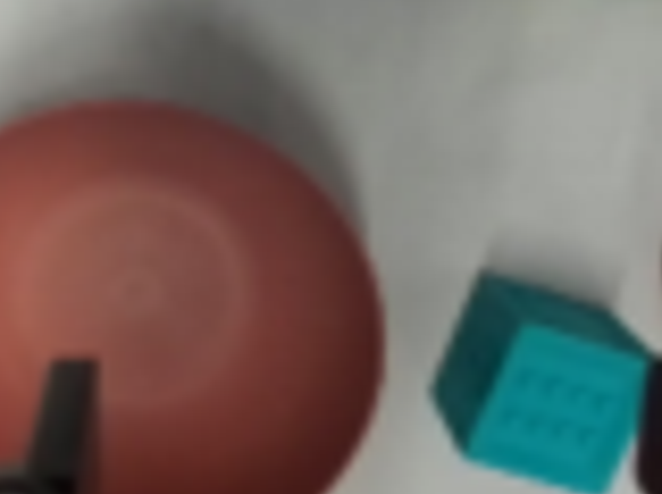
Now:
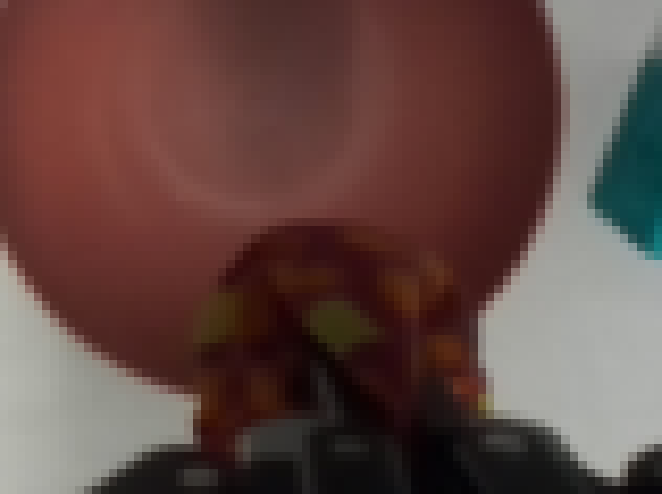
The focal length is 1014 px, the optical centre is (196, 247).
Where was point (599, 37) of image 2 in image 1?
[437, 254]
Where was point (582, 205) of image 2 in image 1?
[423, 400]
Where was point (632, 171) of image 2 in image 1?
[462, 374]
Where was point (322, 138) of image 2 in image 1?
[195, 328]
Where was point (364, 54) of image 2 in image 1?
[232, 258]
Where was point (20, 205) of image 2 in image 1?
out of view
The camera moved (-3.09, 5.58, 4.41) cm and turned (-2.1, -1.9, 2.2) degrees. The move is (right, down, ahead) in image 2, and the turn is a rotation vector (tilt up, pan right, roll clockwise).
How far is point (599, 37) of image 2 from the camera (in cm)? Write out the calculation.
Same point in image 1: (437, 254)
Lens distortion: small
With the camera's turn undone = (437, 254) rotated by (2.1, 1.9, -2.2) degrees = (472, 207)
Shift in y = 207 - 37 = 170 px
Pixels from centre = 207 - 247 = -40 px
Depth = (focal length · move down - pixels from centre · move ahead) / shift = (1014 · 5.58 - (-40) · 4.41) / 170 = (5658.12 - (-176.4)) / 170 = 5834.52 / 170 = 34.3 cm
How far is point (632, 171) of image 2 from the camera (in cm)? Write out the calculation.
Same point in image 1: (462, 374)
Lens distortion: small
With the camera's turn undone = (462, 374) rotated by (2.1, 1.9, -2.2) degrees = (501, 326)
Shift in y = 326 - 171 = 155 px
Pixels from centre = 326 - 247 = 79 px
Depth = (focal length · move down - pixels from centre · move ahead) / shift = (1014 · 5.58 - 79 · 4.41) / 155 = (5658.12 - 348.39) / 155 = 5309.73 / 155 = 34.3 cm
